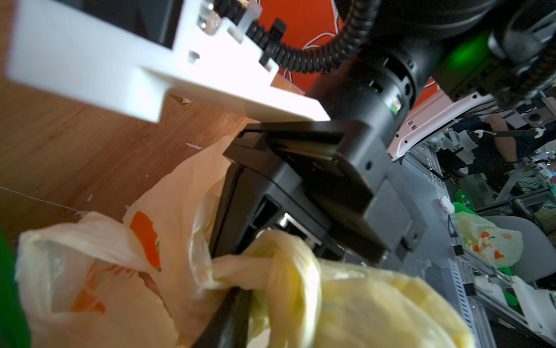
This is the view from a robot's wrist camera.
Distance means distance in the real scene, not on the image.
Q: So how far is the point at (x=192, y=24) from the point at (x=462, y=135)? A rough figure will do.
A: They're about 158 cm apart.
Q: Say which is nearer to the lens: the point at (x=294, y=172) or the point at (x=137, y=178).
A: The point at (x=294, y=172), I think.
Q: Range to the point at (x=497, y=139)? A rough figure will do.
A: Depth: 108 cm.
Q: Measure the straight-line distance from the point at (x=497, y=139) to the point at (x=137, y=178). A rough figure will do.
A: It comes to 166 cm.
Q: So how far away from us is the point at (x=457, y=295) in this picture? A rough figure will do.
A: It's 53 cm away.
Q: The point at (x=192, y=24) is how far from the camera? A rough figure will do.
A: About 6 cm.
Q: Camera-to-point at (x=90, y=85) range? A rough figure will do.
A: 5 cm or so.
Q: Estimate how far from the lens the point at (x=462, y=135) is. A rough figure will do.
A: 115 cm.
